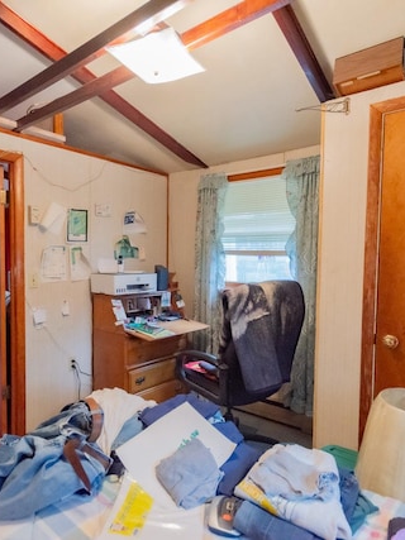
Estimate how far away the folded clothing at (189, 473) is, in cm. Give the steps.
Opposite edges: (173, 452), (210, 500)
Physical size ≈ 18.5 cm
Size in the image = √((210 − 173)² + (500 − 452)²) = 61 px
Focal length ≈ 350 px
Depth = focal length × physical size / size in the image = 350 × 18.5 / 61 = 106.1 cm
